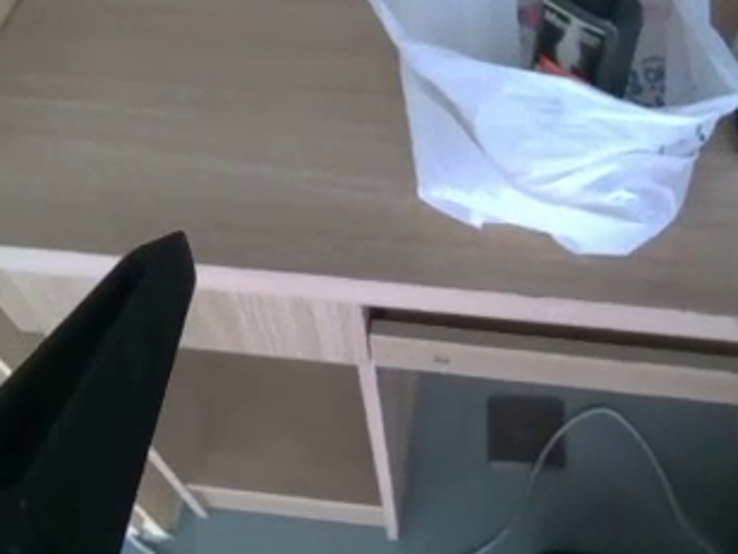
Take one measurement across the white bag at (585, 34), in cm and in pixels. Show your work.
Physical size ≈ 21.4 cm
Edges: (403, 86), (707, 0)
Size in the image = √((707 - 403)² + (86 - 0)²) = 316 px
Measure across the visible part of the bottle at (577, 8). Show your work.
Physical size ≈ 6.2 cm
Edges: (542, 1), (640, 21)
Size in the image = √((640 - 542)² + (21 - 1)²) = 100 px
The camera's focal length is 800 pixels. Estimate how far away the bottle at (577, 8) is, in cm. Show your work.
Distance from the camera = focal length · physical size / size in the image = 800 · 6.2 / 100 = 49.6 cm
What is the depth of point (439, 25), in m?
0.56
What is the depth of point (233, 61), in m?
0.60
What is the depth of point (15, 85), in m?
0.58
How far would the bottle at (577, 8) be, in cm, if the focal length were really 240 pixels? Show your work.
Distance from the camera = focal length · physical size / size in the image = 240 · 6.2 / 100 = 14.9 cm
